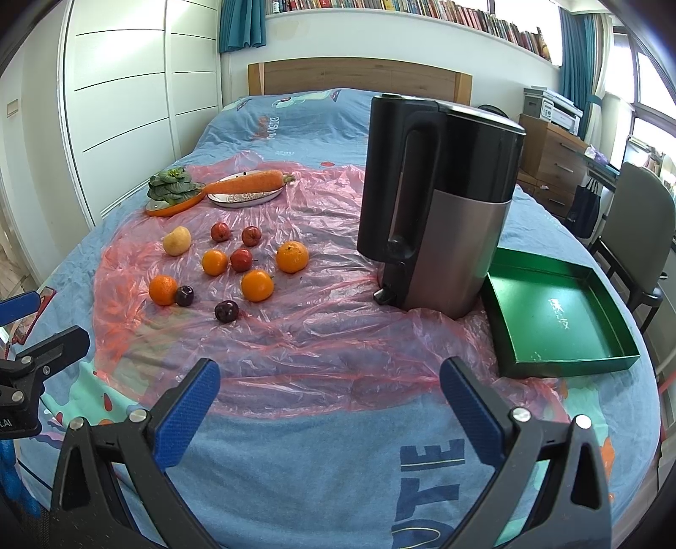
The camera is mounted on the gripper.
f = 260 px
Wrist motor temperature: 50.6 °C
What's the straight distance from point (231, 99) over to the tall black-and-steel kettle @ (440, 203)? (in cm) around 208.2cm
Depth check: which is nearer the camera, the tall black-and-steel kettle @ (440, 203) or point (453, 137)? point (453, 137)
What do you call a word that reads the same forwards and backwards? A word that reads the same in both directions is called a palindrome.
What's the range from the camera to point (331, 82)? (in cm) around 136.2cm
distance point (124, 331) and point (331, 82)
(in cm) around 181.6cm
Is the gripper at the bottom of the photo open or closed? It is open.
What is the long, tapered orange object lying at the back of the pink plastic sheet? It is a carrot.
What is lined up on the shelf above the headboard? A row of books is lined up on the shelf above the headboard.
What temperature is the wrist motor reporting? The wrist motor is reporting 50.6 °C.
